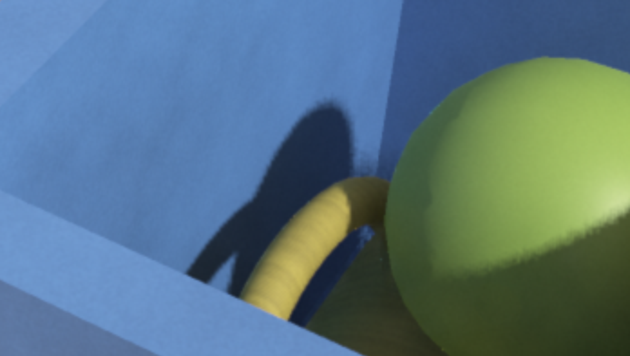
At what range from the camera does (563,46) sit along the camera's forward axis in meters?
0.407

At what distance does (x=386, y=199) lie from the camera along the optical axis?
1.181 feet

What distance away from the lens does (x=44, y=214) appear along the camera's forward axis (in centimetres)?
24.0

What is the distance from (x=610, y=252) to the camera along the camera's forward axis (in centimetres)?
31.7
